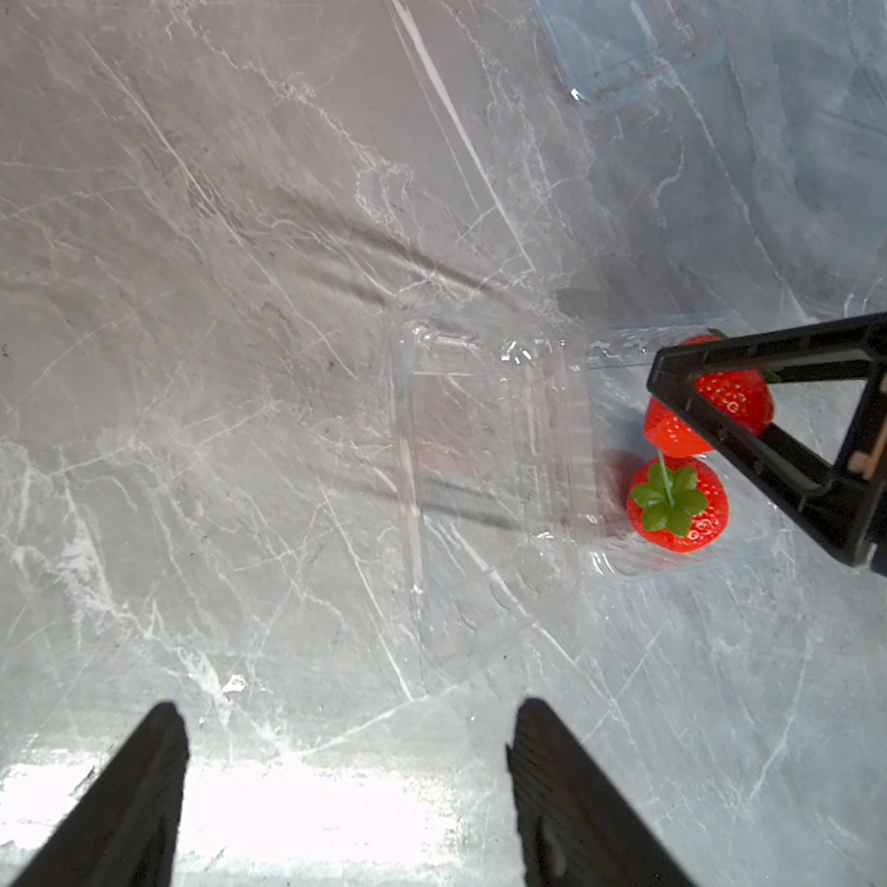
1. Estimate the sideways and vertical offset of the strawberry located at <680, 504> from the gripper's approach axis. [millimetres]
Right 136 millimeters, down 61 millimeters.
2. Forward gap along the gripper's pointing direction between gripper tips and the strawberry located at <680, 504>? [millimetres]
140 millimeters.
